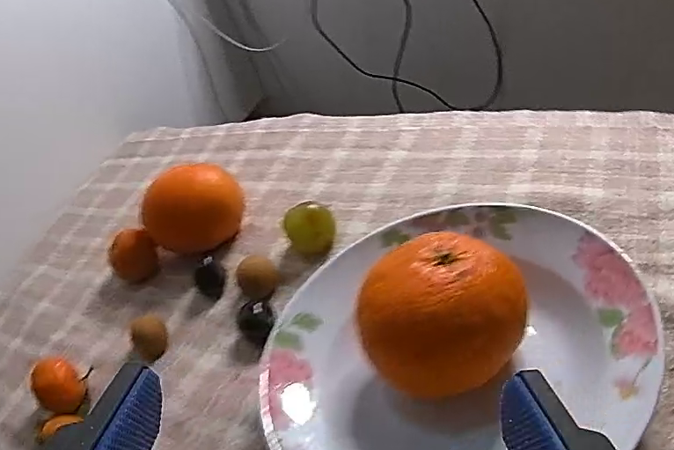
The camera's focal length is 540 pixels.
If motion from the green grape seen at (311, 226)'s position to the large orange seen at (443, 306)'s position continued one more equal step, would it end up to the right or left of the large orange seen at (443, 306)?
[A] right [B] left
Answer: A
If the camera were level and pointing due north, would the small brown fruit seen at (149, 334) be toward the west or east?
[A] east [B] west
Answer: B
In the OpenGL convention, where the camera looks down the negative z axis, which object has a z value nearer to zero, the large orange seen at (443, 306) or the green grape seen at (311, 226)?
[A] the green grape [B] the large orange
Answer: B
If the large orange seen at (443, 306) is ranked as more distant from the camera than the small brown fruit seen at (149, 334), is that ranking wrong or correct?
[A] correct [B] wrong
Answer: B
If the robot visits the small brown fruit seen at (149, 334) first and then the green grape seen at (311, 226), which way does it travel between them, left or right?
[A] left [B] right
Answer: B
